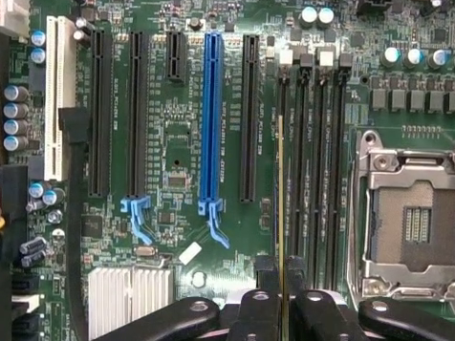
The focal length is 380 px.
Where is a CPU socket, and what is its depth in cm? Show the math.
Position in the image: (422, 214)
Endpoints: (415, 300), (420, 151)
Size in the image = √((420 − 415)² + (300 − 151)²) = 149 px
Real size ≈ 8.3 cm
Depth = focal length × real size ÷ size in the image = 380 × 8.3 ÷ 149 = 21.2 cm
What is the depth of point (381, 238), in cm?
20.9
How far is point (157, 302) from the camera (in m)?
0.21
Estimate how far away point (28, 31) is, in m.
0.21
